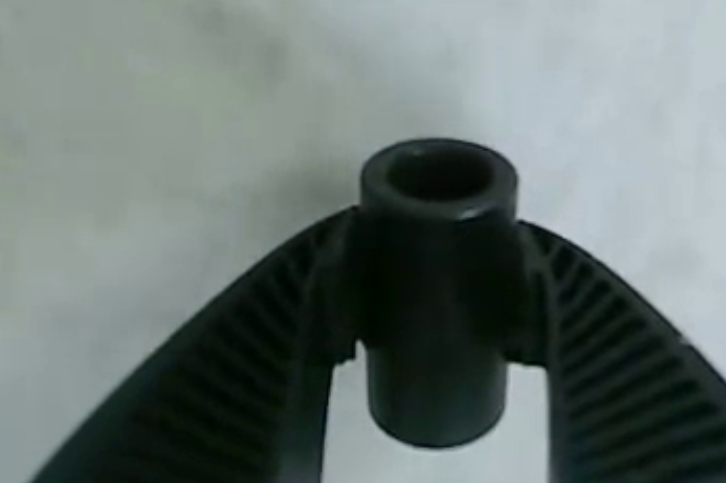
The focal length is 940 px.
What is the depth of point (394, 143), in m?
0.14
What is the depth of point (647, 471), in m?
0.09
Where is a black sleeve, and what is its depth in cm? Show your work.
Location: (438, 285)
Opposite edges: (425, 138), (453, 446)
Apparent size = sqrt((453 - 425)^2 + (446 - 138)^2) = 309 px
True size ≈ 4.2 cm
Distance = focal length * true size / apparent size = 940 * 4.2 / 309 = 12.8 cm
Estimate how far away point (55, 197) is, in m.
0.14
